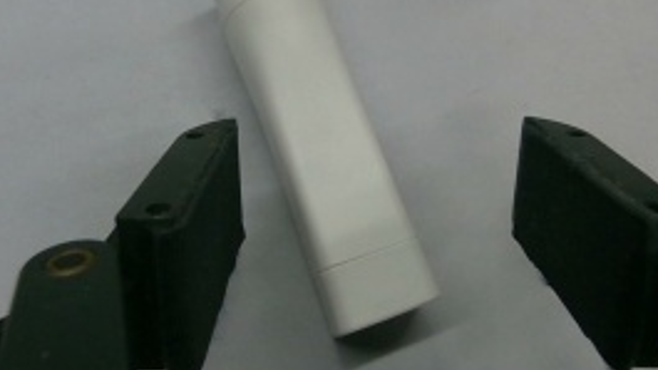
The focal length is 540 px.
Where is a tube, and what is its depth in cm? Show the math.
Position in the image: (316, 130)
Edge pixels: (268, 138), (361, 104)
Size in the image = √((361 − 268)² + (138 − 104)²) = 99 px
True size ≈ 2.0 cm
Depth = focal length × true size / size in the image = 540 × 2.0 / 99 = 10.9 cm
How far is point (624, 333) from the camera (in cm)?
6.9
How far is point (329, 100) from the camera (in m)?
0.110
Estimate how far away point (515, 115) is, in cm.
13.5
